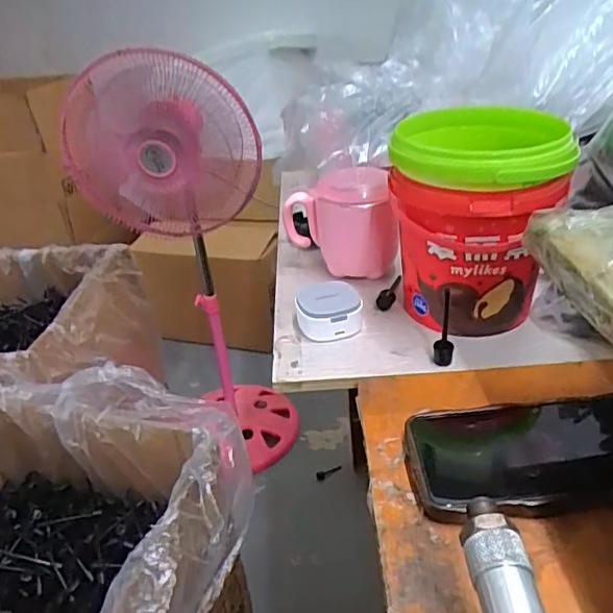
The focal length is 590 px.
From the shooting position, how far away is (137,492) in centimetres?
87.6

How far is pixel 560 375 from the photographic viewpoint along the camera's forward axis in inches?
16.48

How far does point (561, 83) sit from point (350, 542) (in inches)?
36.86

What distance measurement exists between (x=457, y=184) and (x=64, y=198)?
139.0 centimetres

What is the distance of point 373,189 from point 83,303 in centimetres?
81.6

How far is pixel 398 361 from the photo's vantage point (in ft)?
1.506

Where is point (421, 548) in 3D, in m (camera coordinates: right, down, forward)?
(0.062, 0.130, 0.315)

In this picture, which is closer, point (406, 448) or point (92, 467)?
point (406, 448)

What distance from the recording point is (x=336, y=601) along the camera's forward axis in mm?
1092

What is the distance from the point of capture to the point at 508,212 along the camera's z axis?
40.7 centimetres

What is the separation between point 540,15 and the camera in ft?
1.578

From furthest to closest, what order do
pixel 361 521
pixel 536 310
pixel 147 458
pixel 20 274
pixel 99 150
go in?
pixel 20 274 → pixel 361 521 → pixel 99 150 → pixel 147 458 → pixel 536 310

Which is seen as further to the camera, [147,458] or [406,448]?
[147,458]

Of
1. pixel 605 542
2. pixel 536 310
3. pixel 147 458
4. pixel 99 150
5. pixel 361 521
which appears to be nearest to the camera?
pixel 605 542

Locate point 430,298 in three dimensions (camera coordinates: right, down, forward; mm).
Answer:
(100, -6, 476)

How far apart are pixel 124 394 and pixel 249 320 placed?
812 mm

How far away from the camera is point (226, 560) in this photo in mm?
744

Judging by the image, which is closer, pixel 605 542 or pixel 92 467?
pixel 605 542

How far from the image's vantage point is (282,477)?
1275 millimetres

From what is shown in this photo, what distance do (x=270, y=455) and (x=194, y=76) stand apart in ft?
2.684

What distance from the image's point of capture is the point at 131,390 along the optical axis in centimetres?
83.4

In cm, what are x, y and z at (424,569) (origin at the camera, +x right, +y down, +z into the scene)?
(6.1, 13.6, 30.4)

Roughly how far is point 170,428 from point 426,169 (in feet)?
1.751
